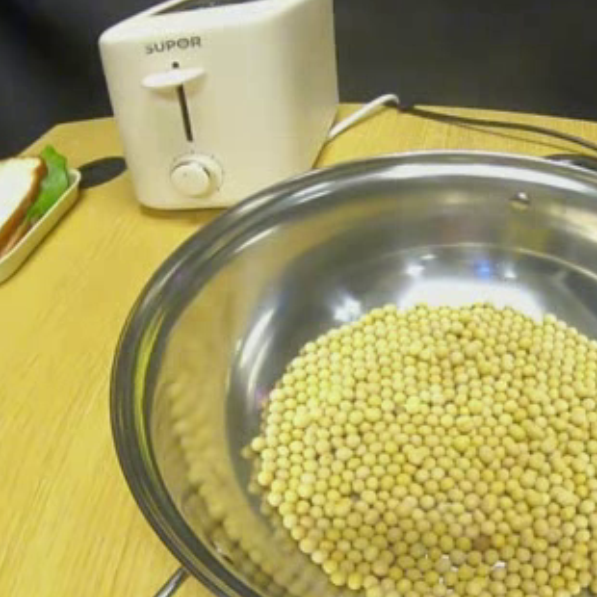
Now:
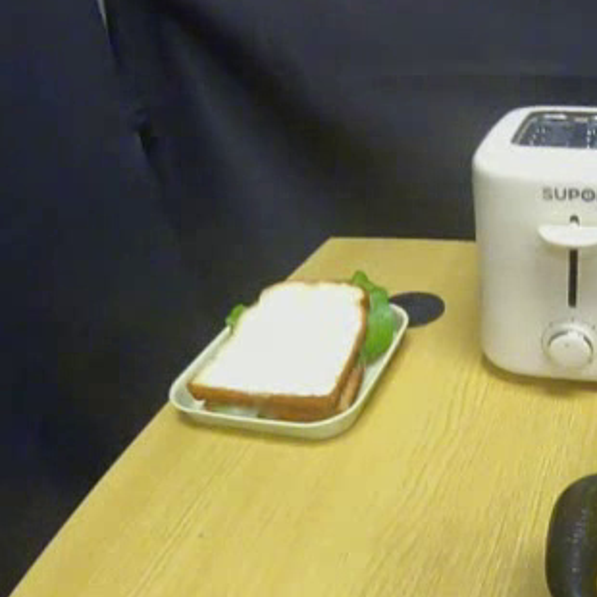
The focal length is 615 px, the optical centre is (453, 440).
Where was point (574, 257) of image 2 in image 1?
[182, 98]
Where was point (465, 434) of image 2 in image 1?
[100, 270]
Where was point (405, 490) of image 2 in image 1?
[37, 322]
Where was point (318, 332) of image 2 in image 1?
out of view
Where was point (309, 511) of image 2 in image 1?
out of view
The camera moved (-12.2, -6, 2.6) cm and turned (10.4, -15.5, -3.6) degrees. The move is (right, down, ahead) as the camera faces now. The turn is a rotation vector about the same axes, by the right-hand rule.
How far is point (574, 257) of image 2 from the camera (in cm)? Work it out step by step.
In image 1: (182, 98)
Lens distortion: too large to triangulate
Depth ≈ 31.2 cm
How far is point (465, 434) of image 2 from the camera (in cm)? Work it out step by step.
In image 1: (100, 270)
Lens distortion: too large to triangulate
Depth ≈ 35.7 cm
